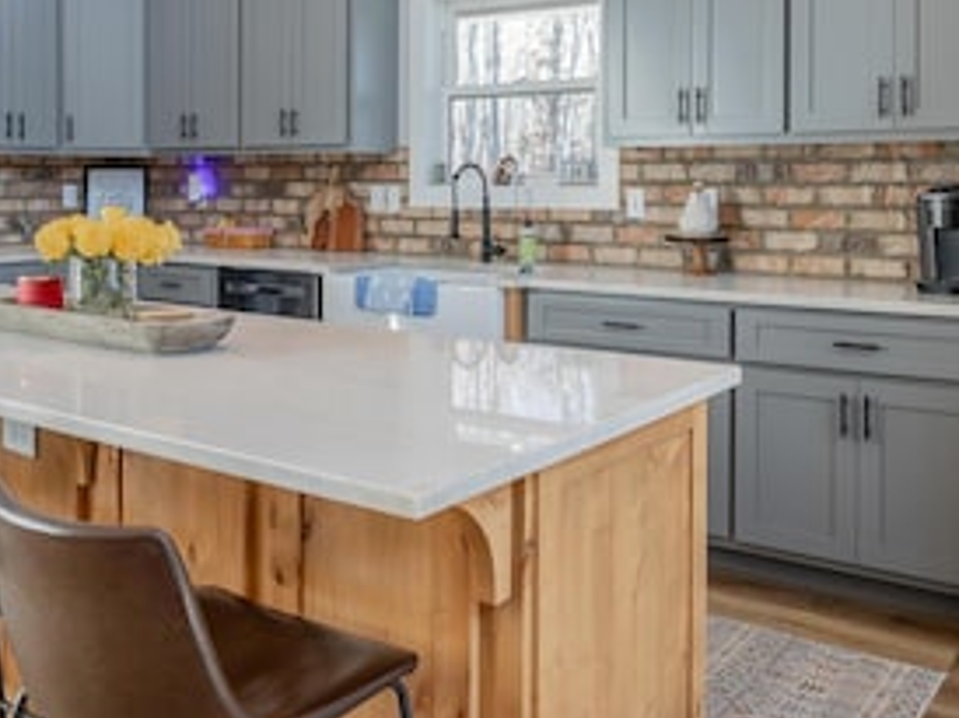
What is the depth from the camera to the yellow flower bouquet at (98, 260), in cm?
241.0
